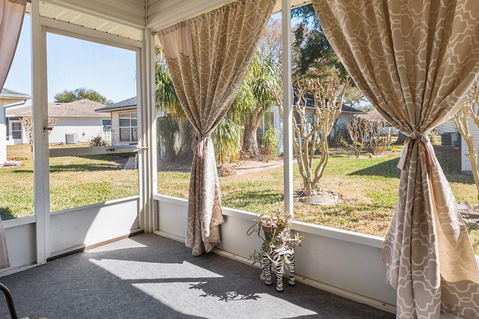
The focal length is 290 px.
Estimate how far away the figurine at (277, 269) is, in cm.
203.5
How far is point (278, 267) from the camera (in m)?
1.96
